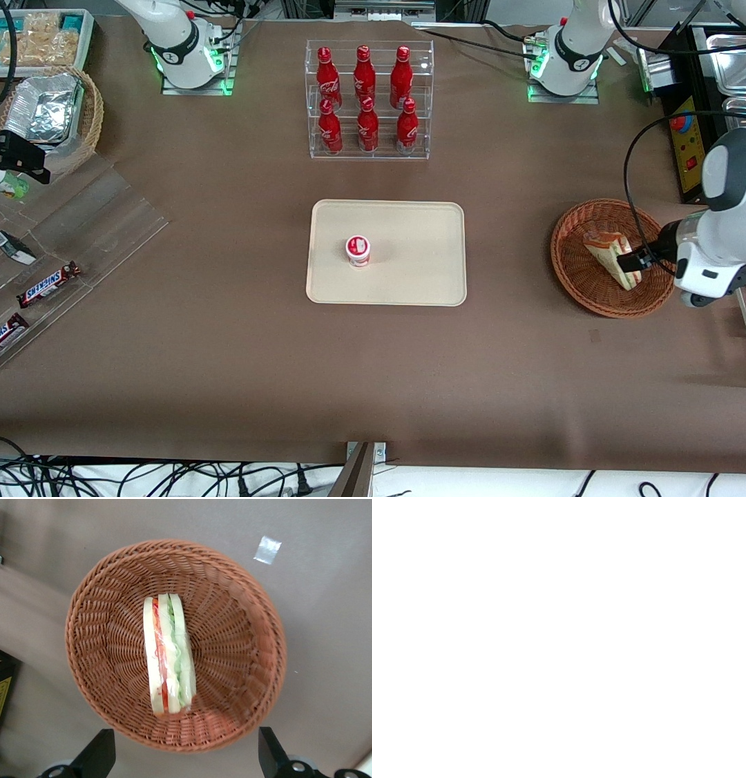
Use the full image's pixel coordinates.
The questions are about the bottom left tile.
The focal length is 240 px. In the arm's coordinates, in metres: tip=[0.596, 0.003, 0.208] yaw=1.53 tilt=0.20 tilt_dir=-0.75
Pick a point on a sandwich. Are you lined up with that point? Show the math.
Sandwich: pixel (168, 653)
Spot straight below the gripper: (211, 635)
Gap right in the image ≈ -0.043 m
Gap up in the image ≈ 0.000 m
Image right, in the arm's axes = (cos(yaw), sin(yaw)) = (cos(1.53), sin(1.53)) = (0.041, 0.999)
Image up, in the arm's axes = (-sin(yaw), cos(yaw)) = (-0.999, 0.041)
Move = gap right · image right + gap up · image up = -0.043 · (0.041, 0.999) + 0.000 · (-0.999, 0.041) = (-0.002, -0.043) m
New position = tip + move = (0.596, 0.003) + (-0.002, -0.043) = (0.594, -0.040) m
Distance to move = √((-0.002)² + (-0.043)²) = 0.043 m
Lined up (within 0.02 m)? 0.043 ≥ 0.02, so no
